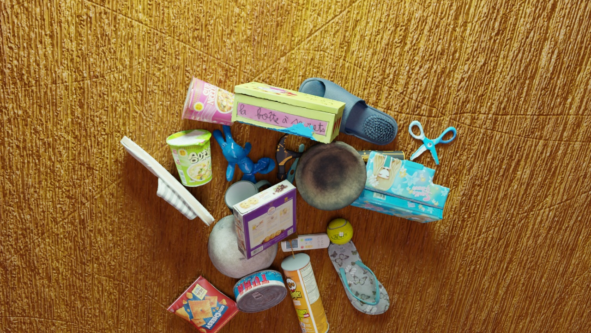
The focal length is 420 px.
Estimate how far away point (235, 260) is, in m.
1.002
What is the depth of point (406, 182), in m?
0.984
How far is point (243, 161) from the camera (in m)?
0.946
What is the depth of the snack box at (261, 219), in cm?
95.9
